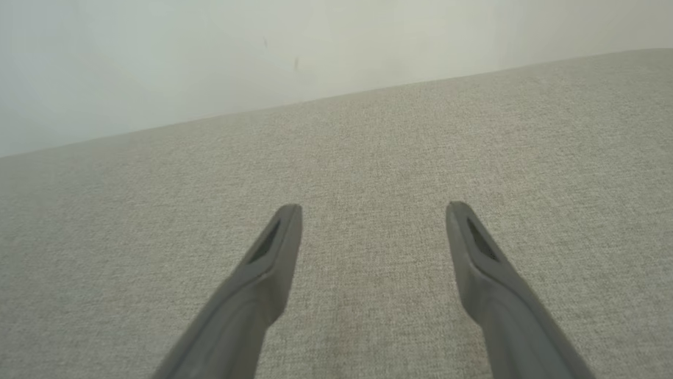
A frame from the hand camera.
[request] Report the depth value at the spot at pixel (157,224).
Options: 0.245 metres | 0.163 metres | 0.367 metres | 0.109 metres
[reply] 0.245 metres
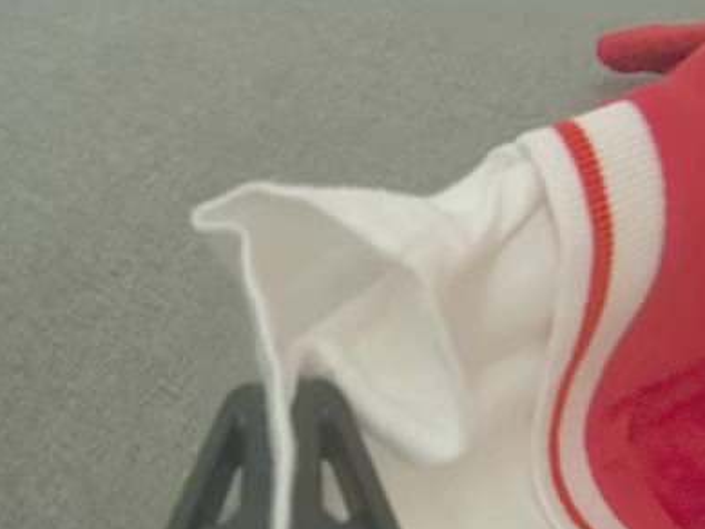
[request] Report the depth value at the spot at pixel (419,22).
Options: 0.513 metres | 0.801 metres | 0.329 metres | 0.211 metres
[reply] 0.329 metres
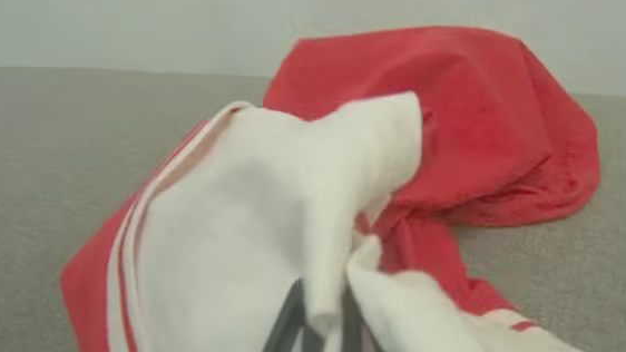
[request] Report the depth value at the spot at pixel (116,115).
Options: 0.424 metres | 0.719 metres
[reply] 0.424 metres
